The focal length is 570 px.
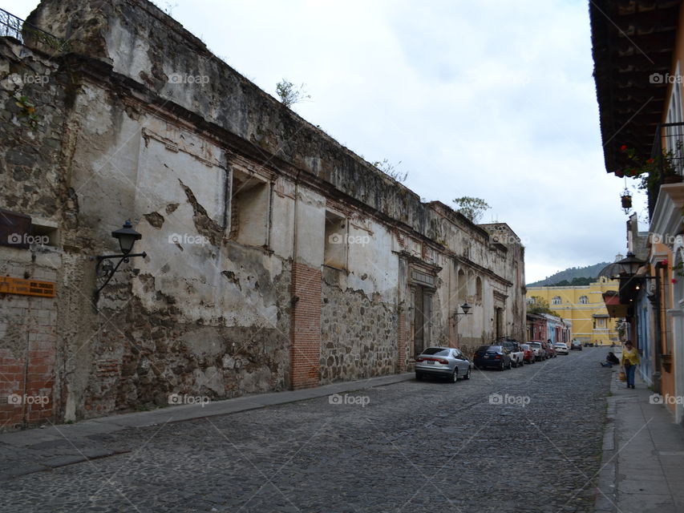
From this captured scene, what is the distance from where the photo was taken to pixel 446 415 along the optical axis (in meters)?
11.8

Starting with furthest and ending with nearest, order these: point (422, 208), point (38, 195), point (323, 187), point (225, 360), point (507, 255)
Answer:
point (507, 255)
point (422, 208)
point (323, 187)
point (225, 360)
point (38, 195)

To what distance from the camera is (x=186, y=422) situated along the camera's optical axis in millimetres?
9992

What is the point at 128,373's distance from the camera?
35.0 ft

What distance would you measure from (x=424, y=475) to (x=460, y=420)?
185 inches

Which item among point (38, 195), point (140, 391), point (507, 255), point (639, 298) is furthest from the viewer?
point (507, 255)

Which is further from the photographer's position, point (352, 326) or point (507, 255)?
point (507, 255)

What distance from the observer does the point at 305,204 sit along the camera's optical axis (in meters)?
17.1

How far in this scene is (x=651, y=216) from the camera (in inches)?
377

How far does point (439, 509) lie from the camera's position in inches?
212

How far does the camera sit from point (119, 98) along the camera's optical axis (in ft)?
35.7

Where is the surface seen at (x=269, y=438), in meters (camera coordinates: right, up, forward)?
(-1.12, -2.83, 8.90)

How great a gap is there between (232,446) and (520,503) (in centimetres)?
418

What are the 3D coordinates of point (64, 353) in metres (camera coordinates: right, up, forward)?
(-4.62, -1.62, 9.46)

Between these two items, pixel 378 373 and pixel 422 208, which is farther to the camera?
pixel 422 208

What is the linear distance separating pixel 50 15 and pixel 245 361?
846 centimetres

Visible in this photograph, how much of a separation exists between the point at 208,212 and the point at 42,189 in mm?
4125

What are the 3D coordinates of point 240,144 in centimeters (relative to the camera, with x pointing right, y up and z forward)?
(-252, 277, 1416)

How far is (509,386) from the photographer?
62.5 feet

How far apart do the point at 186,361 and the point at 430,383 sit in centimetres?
1027

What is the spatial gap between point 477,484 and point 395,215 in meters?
17.3

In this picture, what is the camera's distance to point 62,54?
994 cm

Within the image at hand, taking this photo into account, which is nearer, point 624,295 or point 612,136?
point 612,136
